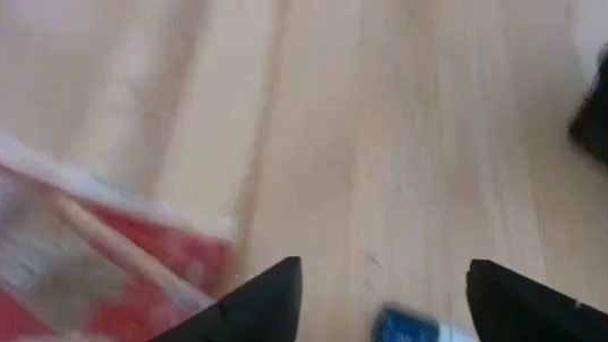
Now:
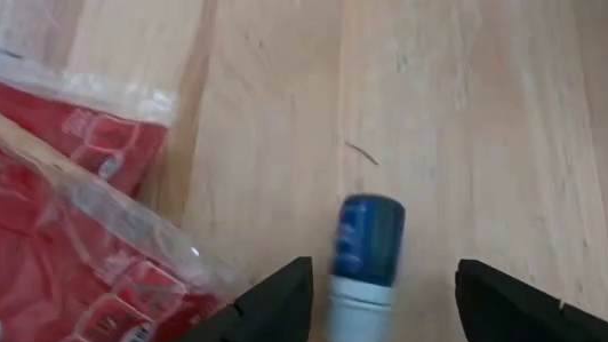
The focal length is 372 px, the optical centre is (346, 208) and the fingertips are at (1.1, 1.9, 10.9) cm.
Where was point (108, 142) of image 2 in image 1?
[189, 254]
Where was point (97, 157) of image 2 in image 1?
[183, 265]
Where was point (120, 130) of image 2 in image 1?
[198, 245]
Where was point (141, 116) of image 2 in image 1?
[212, 234]
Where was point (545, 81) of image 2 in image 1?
[504, 197]
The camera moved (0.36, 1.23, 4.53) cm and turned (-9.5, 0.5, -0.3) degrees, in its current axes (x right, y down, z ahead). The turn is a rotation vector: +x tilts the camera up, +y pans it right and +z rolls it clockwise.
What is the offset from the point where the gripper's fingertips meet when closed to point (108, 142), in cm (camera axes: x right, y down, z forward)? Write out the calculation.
Match in image 1: (189, 254)
Lens distortion: small
Without the rotation = (189, 254) rotated by (9.5, -0.5, 0.3) degrees = (186, 191)
Shift in x = 186 - 108 = 78 px
Pixels from centre = 186 - 346 = -160 px
Depth = (focal length × move right - pixels from centre × move ahead) / shift = (372 × 0.36 - (-160) × 4.53) / 78 = (133.92 - (-724.8)) / 78 = 858.72 / 78 = 11.0 cm
Right of the camera = (x - centre x) × depth / focal length = (108 - 346) × 11.0 / 372 = -7.0 cm
Down from the camera = (y - centre y) × depth / focal length = (142 - 208) × 11.0 / 372 = -2.0 cm
Offset = (right, down, depth) - fingertips = (-7.0, -2.0, 11.0) - (1.1, 1.9, 10.9) = (-8.1, -3.9, 0.1) cm
If I closed now, would that point be between the fingertips? no
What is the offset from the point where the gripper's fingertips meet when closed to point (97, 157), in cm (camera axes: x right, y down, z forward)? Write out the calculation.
Match in image 1: (183, 265)
Lens distortion: small
Without the rotation = (183, 265) rotated by (9.5, -0.5, 0.3) degrees = (181, 202)
Shift in x = 181 - 97 = 84 px
Pixels from centre = 181 - 346 = -165 px
Depth = (focal length × move right - pixels from centre × move ahead) / shift = (372 × 0.36 - (-165) × 4.53) / 84 = (133.92 - (-747.45)) / 84 = 881.37 / 84 = 10.5 cm
Right of the camera = (x - centre x) × depth / focal length = (97 - 346) × 10.5 / 372 = -7.0 cm
Down from the camera = (y - centre y) × depth / focal length = (157 - 208) × 10.5 / 372 = -1.4 cm
Offset = (right, down, depth) - fingertips = (-7.0, -1.4, 10.5) - (1.1, 1.9, 10.9) = (-8.1, -3.3, -0.4) cm
If I closed now, would that point be between the fingertips? no
